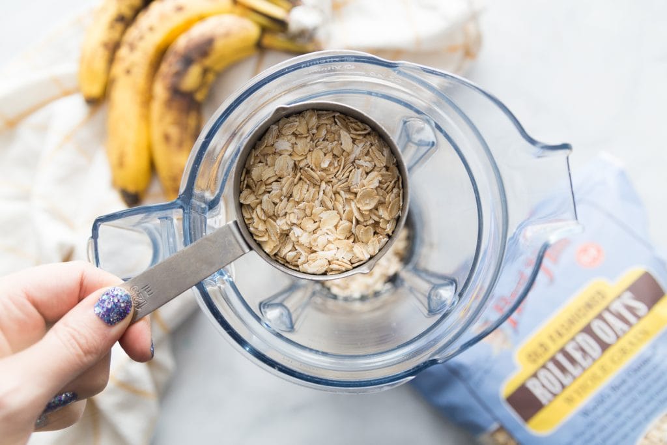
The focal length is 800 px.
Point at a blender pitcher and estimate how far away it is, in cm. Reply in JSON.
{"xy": [446, 225], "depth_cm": 46.8}
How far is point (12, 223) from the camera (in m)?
0.54
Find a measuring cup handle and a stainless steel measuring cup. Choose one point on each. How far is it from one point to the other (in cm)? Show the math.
Measuring cup handle: at (185, 269), depth ≈ 37.7 cm
Stainless steel measuring cup: at (240, 233), depth ≈ 39.2 cm
Offset in the image plane ≈ 2.9 cm
Depth offset = 39.2 − 37.7 = 1.5 cm
Distance = √(offset in the image plane² + depth offset²) = √(2.9² + 1.5²) = 3.3 cm
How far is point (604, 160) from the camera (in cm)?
54.5
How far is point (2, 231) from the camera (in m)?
0.54
